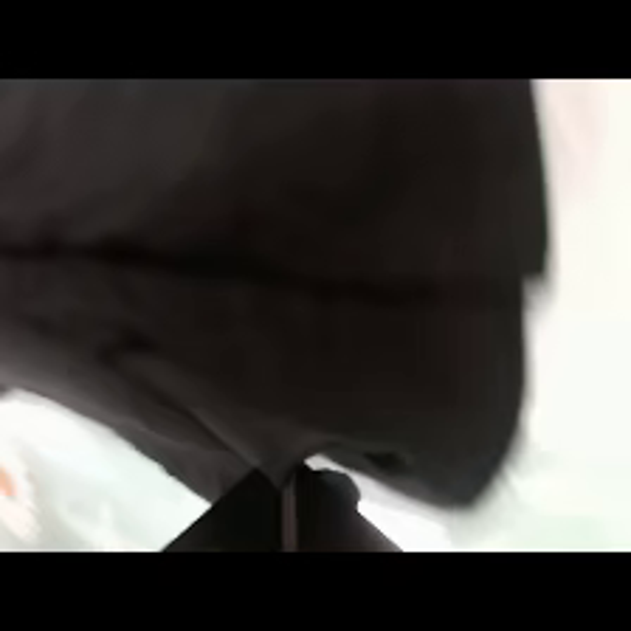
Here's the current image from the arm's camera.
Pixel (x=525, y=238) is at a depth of eight inches.
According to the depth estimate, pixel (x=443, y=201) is nine inches from the camera.
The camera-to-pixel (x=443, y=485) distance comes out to ten inches.
